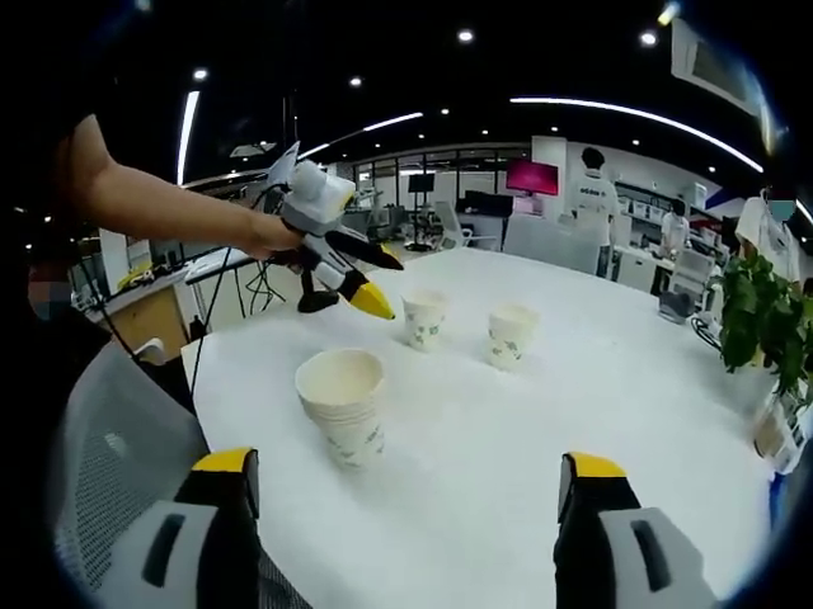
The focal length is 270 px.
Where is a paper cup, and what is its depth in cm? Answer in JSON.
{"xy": [424, 305], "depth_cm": 39.5}
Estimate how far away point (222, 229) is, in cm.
23.9
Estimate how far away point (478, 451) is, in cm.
25.2
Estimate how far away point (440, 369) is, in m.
0.384
